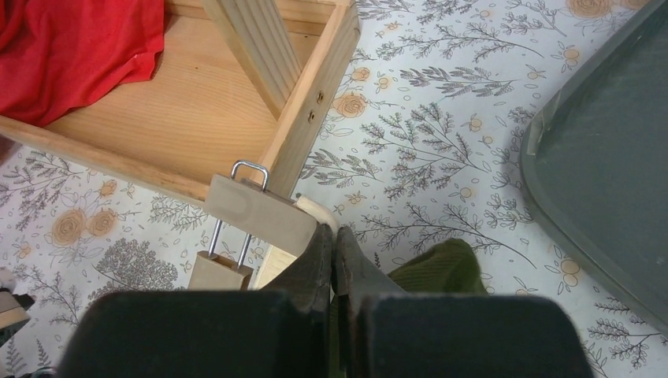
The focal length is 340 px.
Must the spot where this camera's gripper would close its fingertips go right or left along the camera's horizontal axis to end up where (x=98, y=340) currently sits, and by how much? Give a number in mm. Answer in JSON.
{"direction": "left", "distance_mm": 21}

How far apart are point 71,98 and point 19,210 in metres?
0.139

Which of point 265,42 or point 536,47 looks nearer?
point 265,42

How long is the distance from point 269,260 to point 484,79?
0.915ft

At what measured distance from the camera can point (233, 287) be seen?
169 millimetres

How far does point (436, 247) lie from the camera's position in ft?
0.904

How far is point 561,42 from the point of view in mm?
326

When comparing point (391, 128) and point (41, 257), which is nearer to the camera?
point (391, 128)

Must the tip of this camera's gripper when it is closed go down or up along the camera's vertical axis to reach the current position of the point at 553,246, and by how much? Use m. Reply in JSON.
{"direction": "down", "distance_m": 0.024}

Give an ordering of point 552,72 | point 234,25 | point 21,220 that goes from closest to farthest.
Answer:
1. point 234,25
2. point 552,72
3. point 21,220

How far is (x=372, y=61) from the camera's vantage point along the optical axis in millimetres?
360

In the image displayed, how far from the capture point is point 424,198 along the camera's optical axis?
0.297 meters

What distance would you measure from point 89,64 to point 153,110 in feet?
0.351

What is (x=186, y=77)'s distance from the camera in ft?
1.294

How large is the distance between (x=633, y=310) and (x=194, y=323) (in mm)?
293

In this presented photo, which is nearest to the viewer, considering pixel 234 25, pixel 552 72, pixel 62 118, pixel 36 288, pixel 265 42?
pixel 234 25

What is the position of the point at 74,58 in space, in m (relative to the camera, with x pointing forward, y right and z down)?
(0.406, -0.316, -0.162)

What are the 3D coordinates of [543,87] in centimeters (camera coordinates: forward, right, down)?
(31.3, 19.1, -9.8)

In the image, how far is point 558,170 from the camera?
0.923ft

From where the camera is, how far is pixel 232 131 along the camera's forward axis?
1.164 ft

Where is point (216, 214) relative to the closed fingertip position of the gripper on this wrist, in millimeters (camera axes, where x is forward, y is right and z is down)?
(12, -56, -7)

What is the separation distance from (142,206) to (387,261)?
0.254 metres

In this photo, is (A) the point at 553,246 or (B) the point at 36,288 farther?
(B) the point at 36,288

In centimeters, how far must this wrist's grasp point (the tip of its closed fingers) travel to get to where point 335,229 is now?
0.7

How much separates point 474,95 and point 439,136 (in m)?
0.055

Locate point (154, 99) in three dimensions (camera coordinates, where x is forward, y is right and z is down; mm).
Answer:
(392, -211, -108)

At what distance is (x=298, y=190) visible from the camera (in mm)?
322
